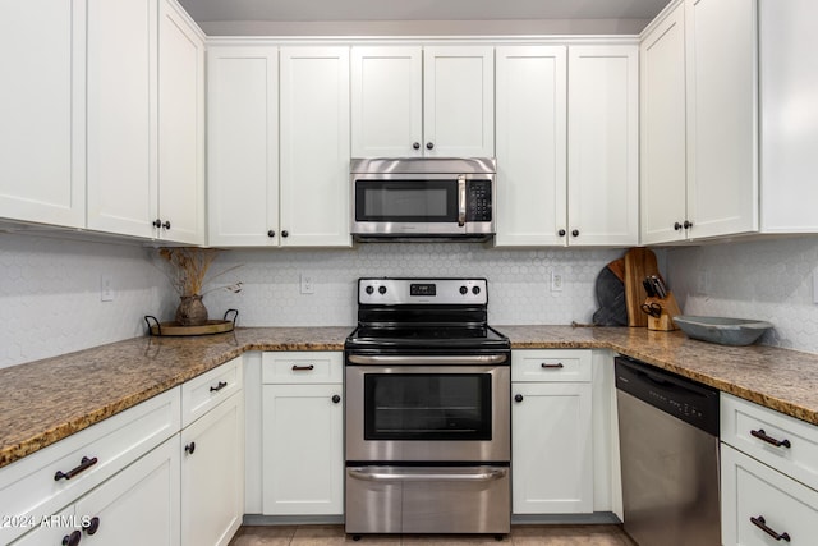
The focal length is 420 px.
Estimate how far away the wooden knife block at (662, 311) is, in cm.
226.2
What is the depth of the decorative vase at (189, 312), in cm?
223.8
